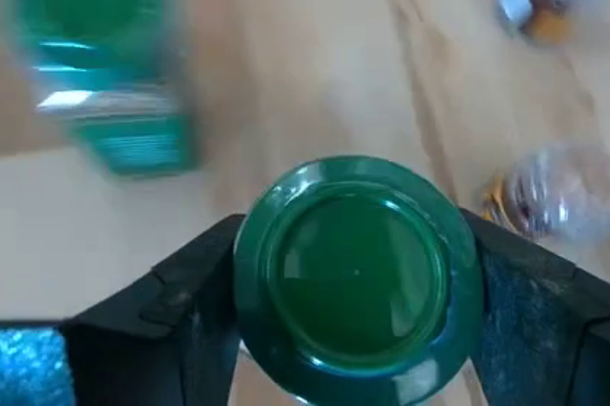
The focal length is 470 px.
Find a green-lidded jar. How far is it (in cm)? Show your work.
Position in the image: (89, 10)
Opposite edges: (23, 60), (181, 43)
Size in pixels = sqrt((181 - 23)^2 + (60 - 43)^2) = 159 px
Real size: about 4.1 cm
Distance from the camera = focal length * real size / size in pixels = 470 * 4.1 / 159 = 12.1 cm
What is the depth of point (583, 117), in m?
0.259
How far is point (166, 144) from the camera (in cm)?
17.4
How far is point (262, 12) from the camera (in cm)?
25.8
